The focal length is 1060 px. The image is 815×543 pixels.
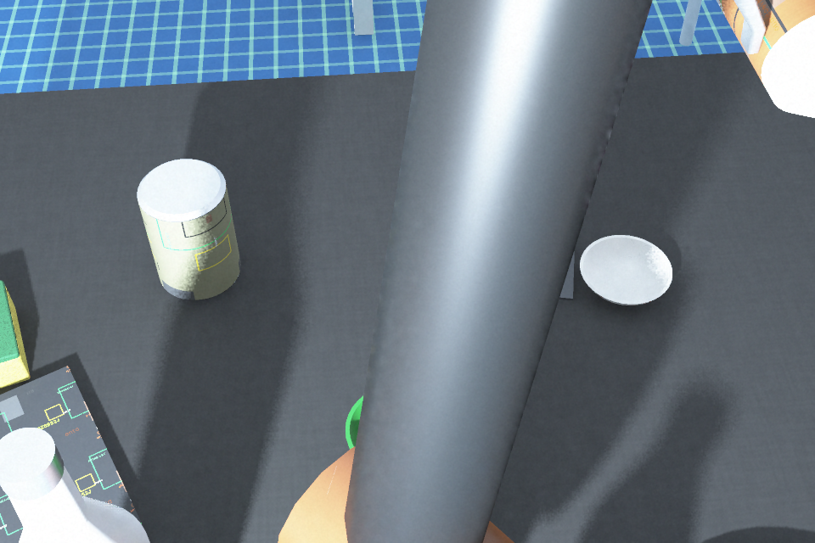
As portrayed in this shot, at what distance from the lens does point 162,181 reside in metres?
0.893

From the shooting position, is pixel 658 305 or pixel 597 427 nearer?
pixel 597 427

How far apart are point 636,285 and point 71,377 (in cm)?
49.4

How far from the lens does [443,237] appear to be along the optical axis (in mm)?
402

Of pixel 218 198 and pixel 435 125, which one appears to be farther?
pixel 218 198

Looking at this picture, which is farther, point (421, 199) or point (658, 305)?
point (658, 305)

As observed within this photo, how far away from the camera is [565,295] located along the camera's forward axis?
0.949m

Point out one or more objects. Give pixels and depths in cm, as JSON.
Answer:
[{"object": "bowl", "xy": [626, 270], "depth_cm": 96.6}]

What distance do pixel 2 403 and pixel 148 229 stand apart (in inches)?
7.18

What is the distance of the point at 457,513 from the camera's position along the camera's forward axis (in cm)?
51.0

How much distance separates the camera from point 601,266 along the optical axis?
968 mm

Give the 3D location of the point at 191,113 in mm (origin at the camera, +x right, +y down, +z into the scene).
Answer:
(-227, -166, 1117)

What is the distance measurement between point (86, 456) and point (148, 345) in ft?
0.402

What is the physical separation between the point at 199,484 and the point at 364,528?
0.324 metres

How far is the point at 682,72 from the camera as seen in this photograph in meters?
1.156

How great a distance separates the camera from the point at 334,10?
8.067 feet

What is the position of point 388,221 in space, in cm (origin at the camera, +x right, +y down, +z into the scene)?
(-1.8, -4.8, 101.4)

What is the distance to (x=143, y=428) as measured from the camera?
2.832ft
